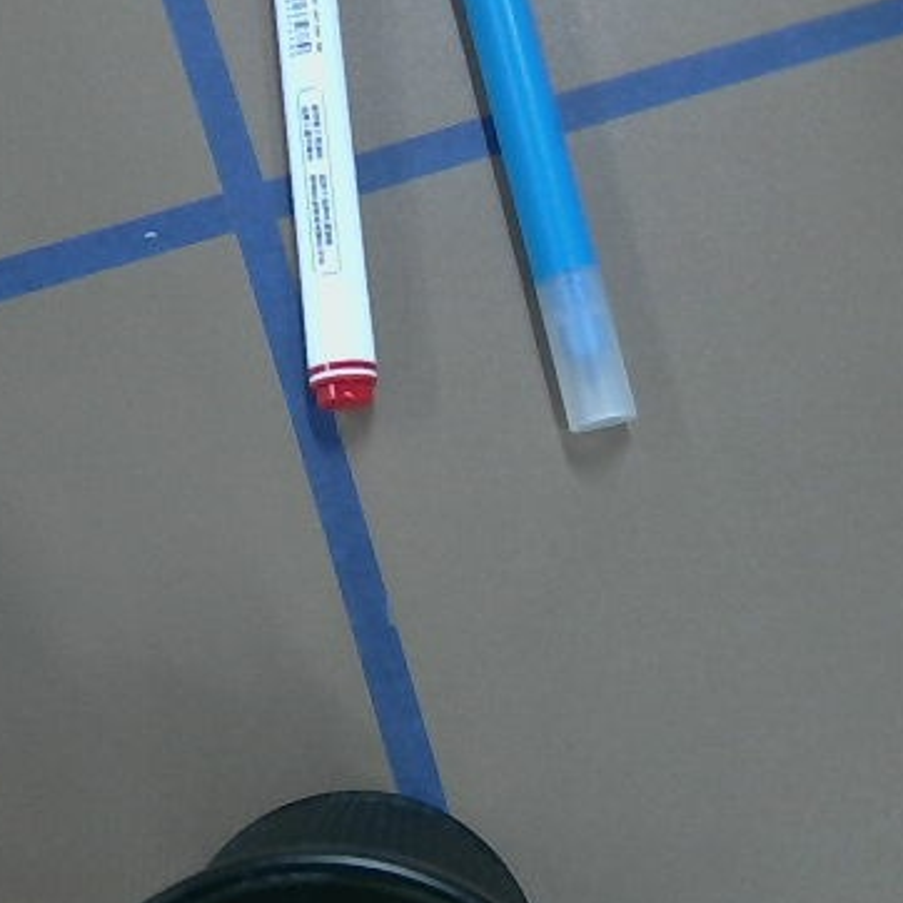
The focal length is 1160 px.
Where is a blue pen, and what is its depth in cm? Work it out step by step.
Pixel: (587, 357)
Edges: (506, 167), (567, 152)
Span in pixels = sqrt((567 - 506)^2 + (167 - 152)^2) = 63 px
Real span ≈ 1.4 cm
Distance from the camera = focal length * real span / span in pixels = 1160 * 1.4 / 63 = 25.8 cm
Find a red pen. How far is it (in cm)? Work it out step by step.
Pixel: (338, 325)
Edges: (289, 154), (354, 148)
Span in pixels = sqrt((354 - 289)^2 + (154 - 148)^2) = 65 px
Real span ≈ 1.5 cm
Distance from the camera = focal length * real span / span in pixels = 1160 * 1.5 / 65 = 26.8 cm
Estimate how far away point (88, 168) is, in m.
0.28
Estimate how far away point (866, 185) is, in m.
0.28
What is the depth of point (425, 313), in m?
0.28
